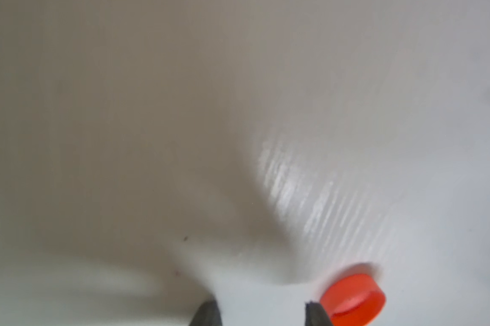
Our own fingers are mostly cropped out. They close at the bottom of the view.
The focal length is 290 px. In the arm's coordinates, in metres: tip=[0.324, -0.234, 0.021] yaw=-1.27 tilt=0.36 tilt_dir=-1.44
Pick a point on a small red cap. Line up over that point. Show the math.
Small red cap: pixel (352, 301)
Where the gripper would land: (256, 301)
Offset right in the picture ≈ 0.038 m
Offset up in the picture ≈ -0.013 m
Picture right, in the arm's axes = (cos(yaw), sin(yaw)) = (cos(-1.27), sin(-1.27)) = (0.296, -0.955)
Picture up, in the arm's axes = (-sin(yaw), cos(yaw)) = (0.955, 0.296)
Move = offset right × picture right + offset up × picture up = 0.038 × (0.296, -0.955) + (-0.013) × (0.955, 0.296) = (-0.001, -0.040) m
Goal = tip + move = (0.324, -0.234) + (-0.001, -0.040) = (0.323, -0.274) m
Distance to move = √((-0.001)² + (-0.040)²) = 0.040 m
Lined up before moving (within 0.02 m)? 0.040 ≥ 0.02, so no
